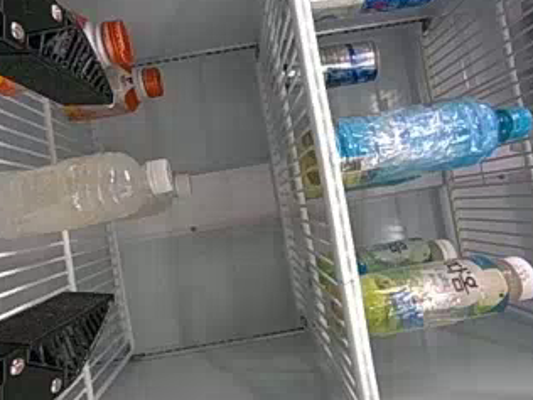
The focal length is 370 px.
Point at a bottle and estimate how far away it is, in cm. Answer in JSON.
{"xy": [86, 191], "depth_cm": 30.1}
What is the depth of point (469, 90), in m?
0.530
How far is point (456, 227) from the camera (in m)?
0.595
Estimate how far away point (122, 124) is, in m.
0.609
